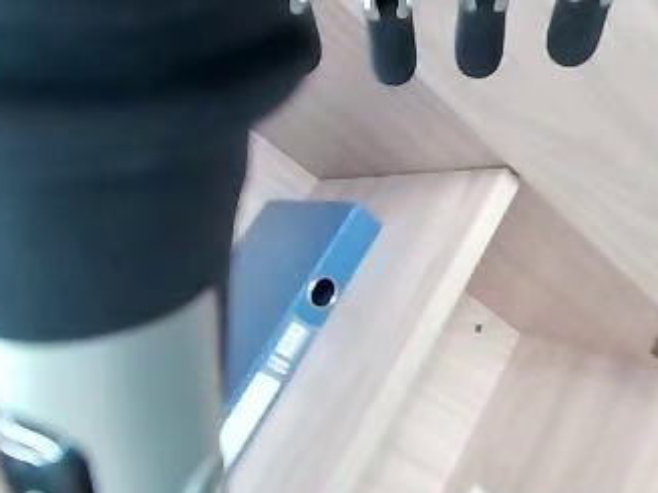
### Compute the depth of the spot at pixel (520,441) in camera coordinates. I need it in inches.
26.0in

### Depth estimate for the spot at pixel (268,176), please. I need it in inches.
25.2in

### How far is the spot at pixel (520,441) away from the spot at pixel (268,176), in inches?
15.0in

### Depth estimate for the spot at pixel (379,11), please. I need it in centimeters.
17.2cm

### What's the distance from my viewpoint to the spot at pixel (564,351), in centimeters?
68.8cm

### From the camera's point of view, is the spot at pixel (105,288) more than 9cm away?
no

